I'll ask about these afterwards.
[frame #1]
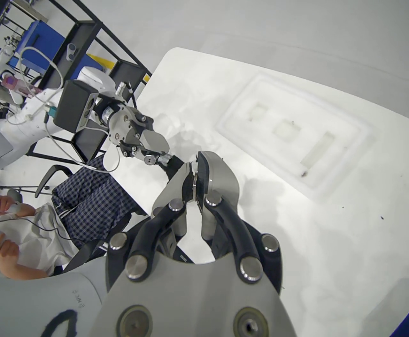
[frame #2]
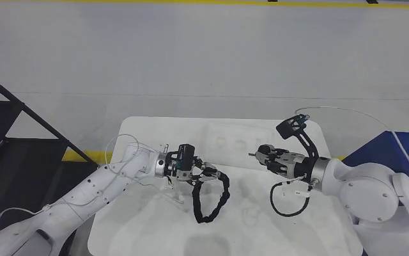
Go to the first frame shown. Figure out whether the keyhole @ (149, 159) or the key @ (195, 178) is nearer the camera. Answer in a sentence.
Comparing how far the key @ (195, 178) and the keyhole @ (149, 159) are from the camera, the nearer is the key.
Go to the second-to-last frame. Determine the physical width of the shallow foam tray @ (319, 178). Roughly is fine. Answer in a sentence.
To fit around the shallow foam tray @ (319, 178), the fingers should spread 22 cm.
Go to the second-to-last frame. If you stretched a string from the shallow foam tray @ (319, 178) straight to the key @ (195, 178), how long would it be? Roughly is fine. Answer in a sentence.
The key @ (195, 178) lies at a distance from the shallow foam tray @ (319, 178) of about 35 cm.
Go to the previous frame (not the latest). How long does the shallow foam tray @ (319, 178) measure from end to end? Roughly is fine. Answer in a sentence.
The object referred to as the shallow foam tray @ (319, 178) is roughly 34 cm long.
